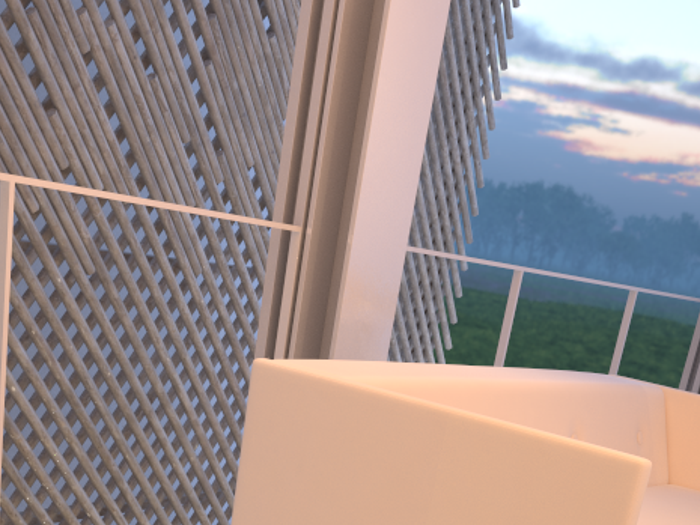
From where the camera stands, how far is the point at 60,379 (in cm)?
389

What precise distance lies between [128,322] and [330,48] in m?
2.15

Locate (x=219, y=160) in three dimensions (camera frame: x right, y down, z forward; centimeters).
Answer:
(-41, -29, 446)

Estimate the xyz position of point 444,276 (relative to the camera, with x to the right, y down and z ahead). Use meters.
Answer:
(0.42, 0.06, 6.03)

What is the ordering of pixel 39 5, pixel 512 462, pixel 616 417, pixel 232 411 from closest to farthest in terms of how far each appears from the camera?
pixel 512 462
pixel 616 417
pixel 39 5
pixel 232 411

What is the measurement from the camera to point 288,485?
4.84 feet

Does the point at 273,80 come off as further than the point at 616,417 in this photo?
Yes

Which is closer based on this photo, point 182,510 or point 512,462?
point 512,462

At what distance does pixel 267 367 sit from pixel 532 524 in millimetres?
379

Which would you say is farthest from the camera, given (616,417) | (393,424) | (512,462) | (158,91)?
(158,91)

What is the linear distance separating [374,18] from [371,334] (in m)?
0.43

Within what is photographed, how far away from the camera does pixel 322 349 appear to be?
2178mm

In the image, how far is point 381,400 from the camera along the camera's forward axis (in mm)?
1409

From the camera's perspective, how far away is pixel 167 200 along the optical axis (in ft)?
13.9

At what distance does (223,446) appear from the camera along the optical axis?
4673 mm

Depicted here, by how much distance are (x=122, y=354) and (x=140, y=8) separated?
901 millimetres

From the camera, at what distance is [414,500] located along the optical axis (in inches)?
54.1

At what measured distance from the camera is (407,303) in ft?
18.9

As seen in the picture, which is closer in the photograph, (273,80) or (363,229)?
(363,229)

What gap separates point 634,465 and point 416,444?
0.82 feet

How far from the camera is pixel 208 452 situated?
4.60 meters

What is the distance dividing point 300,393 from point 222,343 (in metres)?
3.14

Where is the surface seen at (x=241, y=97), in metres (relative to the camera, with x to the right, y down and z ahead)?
(-0.34, -0.47, 4.52)
